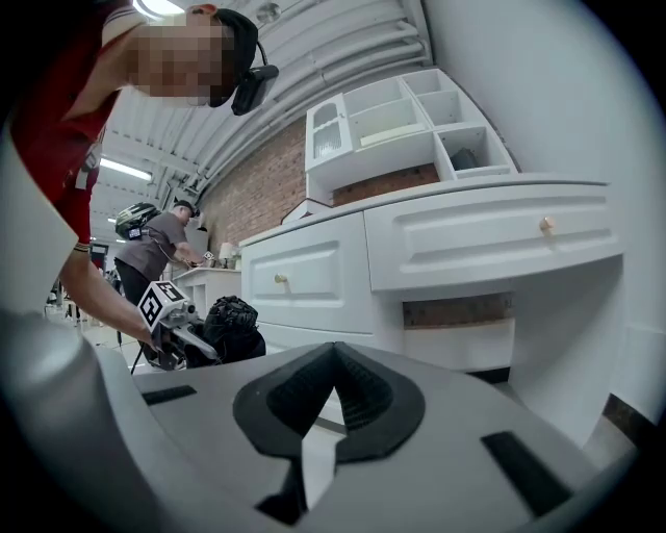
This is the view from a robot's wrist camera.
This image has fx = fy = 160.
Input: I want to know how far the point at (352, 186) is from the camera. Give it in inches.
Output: Approximately 40.3 inches.
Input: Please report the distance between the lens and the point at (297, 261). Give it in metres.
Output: That's 0.340 metres.
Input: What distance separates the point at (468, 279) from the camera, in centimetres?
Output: The camera is 18.8 centimetres from the point at (468, 279).
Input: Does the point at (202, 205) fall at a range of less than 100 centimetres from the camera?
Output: Nope
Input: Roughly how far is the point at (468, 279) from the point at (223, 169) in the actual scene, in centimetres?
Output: approx 318.4 centimetres
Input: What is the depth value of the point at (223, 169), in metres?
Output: 2.025 metres from the camera.
